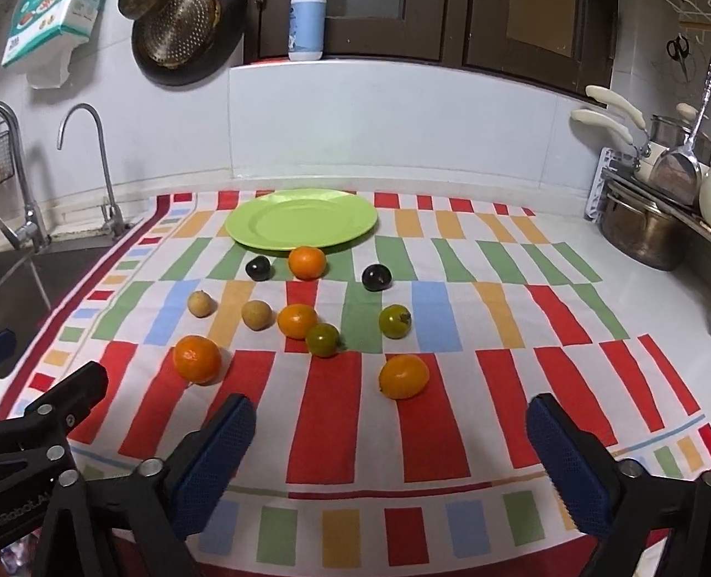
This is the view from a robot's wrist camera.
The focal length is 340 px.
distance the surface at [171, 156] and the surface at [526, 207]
Roughly 27.2 inches
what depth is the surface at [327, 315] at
Roughly 12.7 inches
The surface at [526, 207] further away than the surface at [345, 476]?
Yep
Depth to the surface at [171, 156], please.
Roughly 21.3 inches
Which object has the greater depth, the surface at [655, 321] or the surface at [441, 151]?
The surface at [441, 151]
